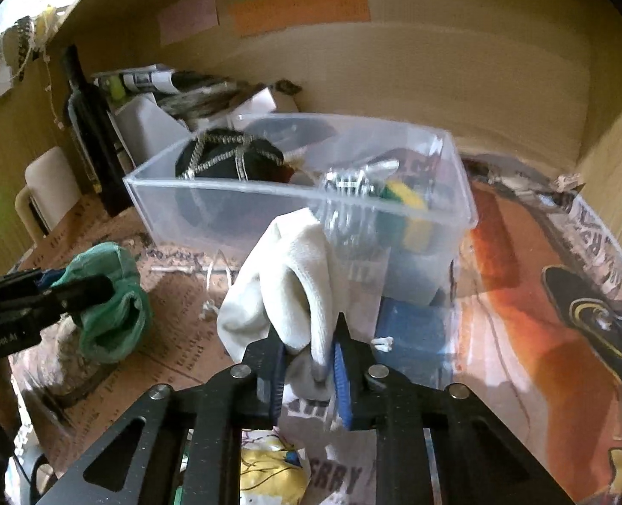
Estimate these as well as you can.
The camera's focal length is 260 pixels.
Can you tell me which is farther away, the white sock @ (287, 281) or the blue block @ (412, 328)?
the blue block
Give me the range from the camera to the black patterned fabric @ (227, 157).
~8.3 in
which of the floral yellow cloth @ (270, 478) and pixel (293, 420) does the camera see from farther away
pixel (293, 420)
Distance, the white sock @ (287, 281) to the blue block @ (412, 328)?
~3.8 in
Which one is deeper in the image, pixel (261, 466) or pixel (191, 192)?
pixel (191, 192)
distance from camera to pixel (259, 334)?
~4.1 in
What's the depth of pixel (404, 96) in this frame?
~11.4 in
